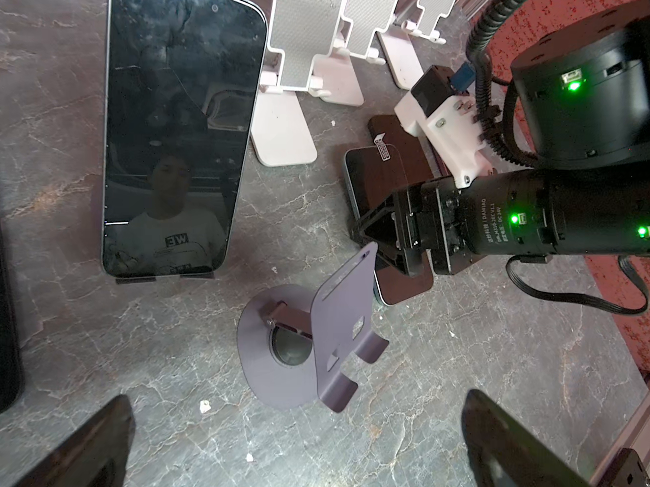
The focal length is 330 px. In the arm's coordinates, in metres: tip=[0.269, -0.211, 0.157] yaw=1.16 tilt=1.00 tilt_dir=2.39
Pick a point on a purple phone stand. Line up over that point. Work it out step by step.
Purple phone stand: at (293, 318)
Going straight down, the gripper lands at: (186, 404)
Gap right in the image ≈ 0.061 m
Gap up in the image ≈ 0.050 m
Image right, in the arm's axes = (cos(yaw), sin(yaw)) = (cos(1.16), sin(1.16)) = (0.399, 0.917)
Image up, in the arm's axes = (-sin(yaw), cos(yaw)) = (-0.917, 0.399)
Move = gap right · image right + gap up · image up = 0.061 · (0.399, 0.917) + 0.050 · (-0.917, 0.399) = (-0.022, 0.076) m
Goal = tip + move = (0.269, -0.211) + (-0.022, 0.076) = (0.247, -0.135) m
Distance to move = √((-0.022)² + 0.076²) = 0.079 m
Lined up to begin with (within 0.02 m)? 0.079 ≥ 0.02, so no
